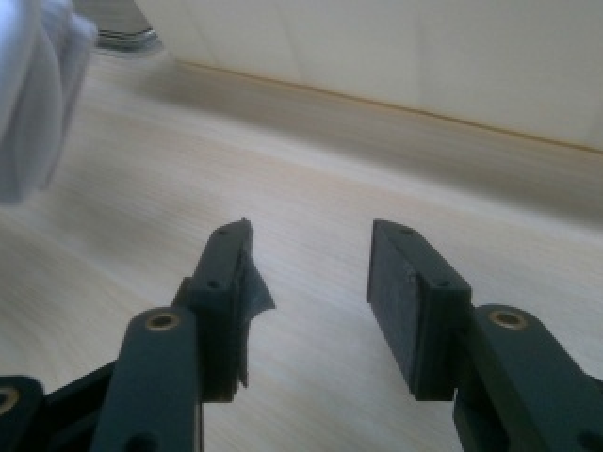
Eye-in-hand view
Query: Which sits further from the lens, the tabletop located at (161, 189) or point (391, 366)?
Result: Farther: the tabletop located at (161, 189)
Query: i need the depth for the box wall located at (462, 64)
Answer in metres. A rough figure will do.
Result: Estimated at 0.14 m.
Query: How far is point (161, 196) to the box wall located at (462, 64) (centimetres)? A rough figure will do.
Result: Roughly 13 cm in a straight line.
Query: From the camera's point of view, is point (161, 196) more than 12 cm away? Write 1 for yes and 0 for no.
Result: 1
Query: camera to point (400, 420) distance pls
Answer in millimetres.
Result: It's about 118 mm away.
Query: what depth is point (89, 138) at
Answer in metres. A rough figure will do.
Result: Close to 0.22 m.
